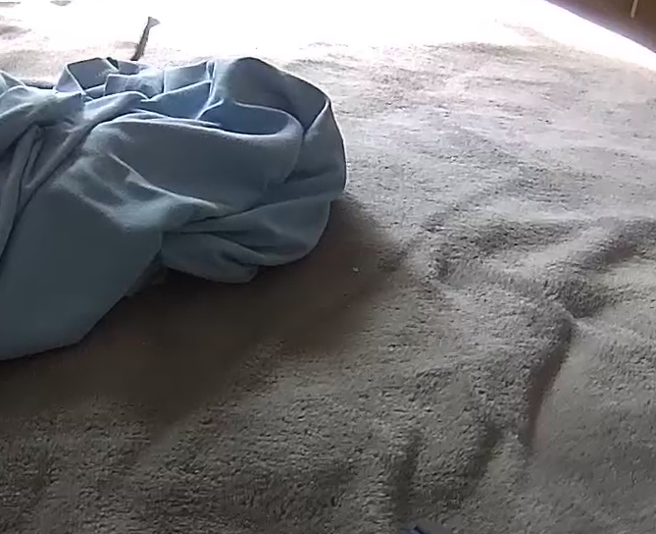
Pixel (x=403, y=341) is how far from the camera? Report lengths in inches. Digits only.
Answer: 12.5
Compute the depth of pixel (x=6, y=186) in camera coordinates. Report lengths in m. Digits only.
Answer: 0.287
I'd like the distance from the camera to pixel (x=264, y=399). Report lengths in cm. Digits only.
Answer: 27.5
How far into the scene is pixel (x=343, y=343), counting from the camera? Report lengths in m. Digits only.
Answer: 0.310
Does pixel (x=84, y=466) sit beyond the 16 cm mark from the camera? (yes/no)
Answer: Yes
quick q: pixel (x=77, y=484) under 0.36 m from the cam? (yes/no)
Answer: Yes
